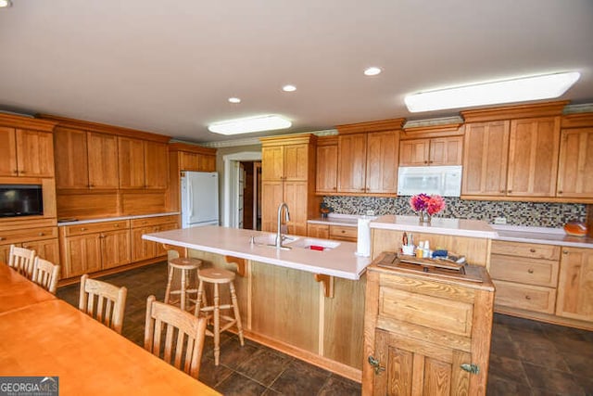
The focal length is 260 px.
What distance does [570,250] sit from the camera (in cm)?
279

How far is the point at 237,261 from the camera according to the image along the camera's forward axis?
8.20ft

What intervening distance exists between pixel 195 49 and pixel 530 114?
364cm

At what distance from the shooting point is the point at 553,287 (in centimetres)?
287

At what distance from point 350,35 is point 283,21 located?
450mm

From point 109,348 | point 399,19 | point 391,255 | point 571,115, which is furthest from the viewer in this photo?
point 571,115

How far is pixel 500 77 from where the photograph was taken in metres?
2.28

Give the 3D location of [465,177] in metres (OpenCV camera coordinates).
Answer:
(2.20, -0.27, 3.42)

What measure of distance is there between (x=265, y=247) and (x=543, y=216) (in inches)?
139

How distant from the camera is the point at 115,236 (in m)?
4.31

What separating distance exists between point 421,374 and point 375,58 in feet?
7.02

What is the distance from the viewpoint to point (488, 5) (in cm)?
140

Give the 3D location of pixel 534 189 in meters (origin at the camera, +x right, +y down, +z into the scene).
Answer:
(2.81, -0.10, 3.11)

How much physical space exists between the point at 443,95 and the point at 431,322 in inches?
84.6

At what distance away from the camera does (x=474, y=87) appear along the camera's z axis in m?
2.44

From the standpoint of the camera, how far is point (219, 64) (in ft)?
6.93

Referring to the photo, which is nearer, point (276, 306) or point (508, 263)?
point (276, 306)

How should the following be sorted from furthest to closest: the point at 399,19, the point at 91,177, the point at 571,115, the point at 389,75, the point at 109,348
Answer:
1. the point at 91,177
2. the point at 571,115
3. the point at 389,75
4. the point at 399,19
5. the point at 109,348

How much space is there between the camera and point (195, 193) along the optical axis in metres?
5.30

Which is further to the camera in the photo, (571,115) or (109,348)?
(571,115)

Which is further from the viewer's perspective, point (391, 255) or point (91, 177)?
point (91, 177)

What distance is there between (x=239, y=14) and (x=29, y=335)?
1925mm

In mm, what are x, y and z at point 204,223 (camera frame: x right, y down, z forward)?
(-1936, 525, 5516)
